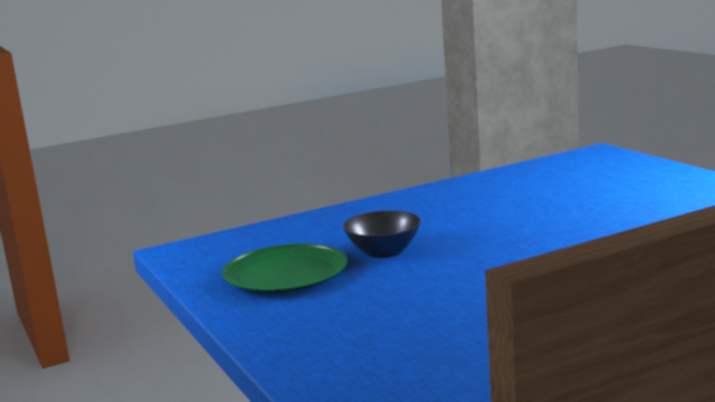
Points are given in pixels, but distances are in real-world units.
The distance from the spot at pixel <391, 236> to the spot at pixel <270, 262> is 149 millimeters.
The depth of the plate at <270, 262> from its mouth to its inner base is 9 millimeters.
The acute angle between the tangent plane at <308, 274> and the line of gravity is 90 degrees.
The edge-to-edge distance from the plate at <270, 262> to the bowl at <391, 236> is 16 millimeters.
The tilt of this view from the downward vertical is 73 degrees.
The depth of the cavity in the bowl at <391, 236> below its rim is 34 millimeters.
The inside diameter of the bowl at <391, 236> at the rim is 88 millimeters.
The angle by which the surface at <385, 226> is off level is 56 degrees.
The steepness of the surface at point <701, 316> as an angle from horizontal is 90 degrees.
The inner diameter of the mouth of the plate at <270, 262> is 137 millimeters.
